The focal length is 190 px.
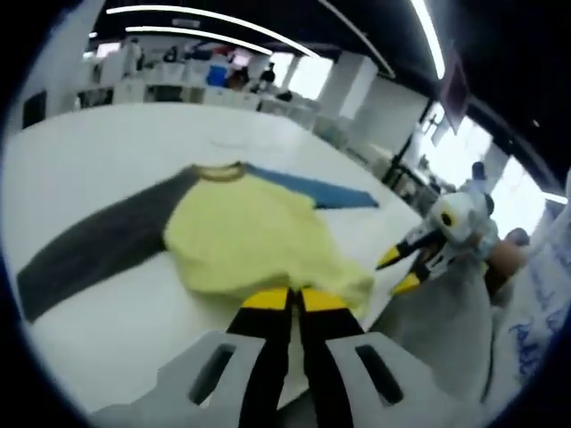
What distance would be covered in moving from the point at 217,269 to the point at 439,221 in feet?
1.05

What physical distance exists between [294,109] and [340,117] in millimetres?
1736

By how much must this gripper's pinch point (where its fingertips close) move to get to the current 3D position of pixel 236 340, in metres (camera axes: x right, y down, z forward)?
(-0.017, -0.004, -0.070)

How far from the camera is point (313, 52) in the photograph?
167.80 inches

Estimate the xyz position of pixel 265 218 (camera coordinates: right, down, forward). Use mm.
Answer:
(-49, 16, 338)

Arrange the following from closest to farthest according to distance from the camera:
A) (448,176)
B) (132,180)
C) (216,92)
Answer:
(132,180), (216,92), (448,176)

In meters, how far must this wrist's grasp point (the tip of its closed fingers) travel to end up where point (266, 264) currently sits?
0.14

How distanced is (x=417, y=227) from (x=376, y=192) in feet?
1.61

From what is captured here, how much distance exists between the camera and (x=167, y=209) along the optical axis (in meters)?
0.26

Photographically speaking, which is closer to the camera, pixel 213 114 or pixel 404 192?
pixel 213 114

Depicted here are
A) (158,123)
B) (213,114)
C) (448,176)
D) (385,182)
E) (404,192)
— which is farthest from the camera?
(448,176)

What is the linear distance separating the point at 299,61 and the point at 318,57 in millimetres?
669

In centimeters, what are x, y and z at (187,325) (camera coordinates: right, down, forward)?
(-11.3, 12.5, 15.3)

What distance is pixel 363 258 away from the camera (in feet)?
1.19

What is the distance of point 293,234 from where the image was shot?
0.33 metres

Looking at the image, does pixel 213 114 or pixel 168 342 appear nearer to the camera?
pixel 168 342

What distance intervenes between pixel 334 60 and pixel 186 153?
18.141 feet

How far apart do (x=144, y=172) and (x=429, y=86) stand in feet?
17.45

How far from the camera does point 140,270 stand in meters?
0.17

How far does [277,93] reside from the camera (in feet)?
9.50

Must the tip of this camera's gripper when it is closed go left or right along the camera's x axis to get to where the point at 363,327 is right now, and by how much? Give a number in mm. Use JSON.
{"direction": "right", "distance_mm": 108}

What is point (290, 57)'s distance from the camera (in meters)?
4.74

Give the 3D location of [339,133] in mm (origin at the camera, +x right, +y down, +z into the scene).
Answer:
(920, -1500, 3476)

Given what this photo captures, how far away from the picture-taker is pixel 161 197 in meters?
0.27

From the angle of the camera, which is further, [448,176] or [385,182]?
[448,176]

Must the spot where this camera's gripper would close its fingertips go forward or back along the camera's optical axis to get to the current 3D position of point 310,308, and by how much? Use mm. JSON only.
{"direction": "back", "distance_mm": 40}

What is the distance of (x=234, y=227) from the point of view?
11.40 inches
